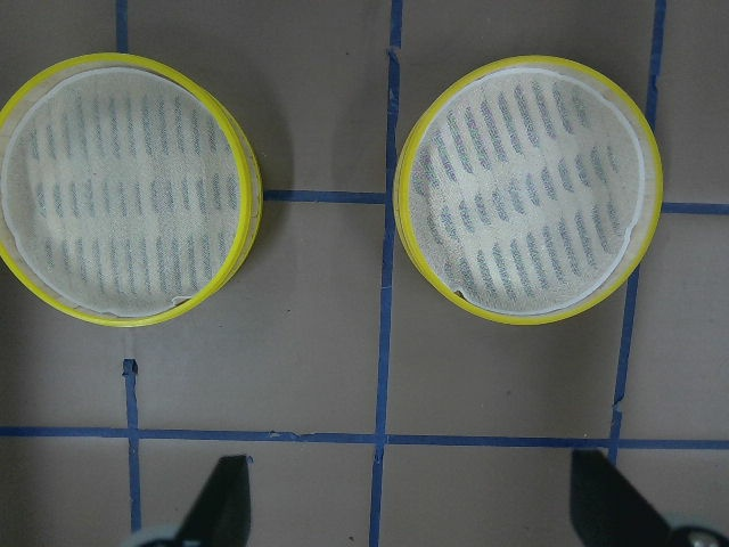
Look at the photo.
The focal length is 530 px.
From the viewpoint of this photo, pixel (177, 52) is 47.2 centimetres away.
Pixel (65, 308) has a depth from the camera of 44.1 centimetres.
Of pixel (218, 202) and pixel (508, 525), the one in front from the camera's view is pixel (218, 202).
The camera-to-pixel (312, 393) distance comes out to 52.3 centimetres.
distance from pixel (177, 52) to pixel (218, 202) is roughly 14.0 centimetres
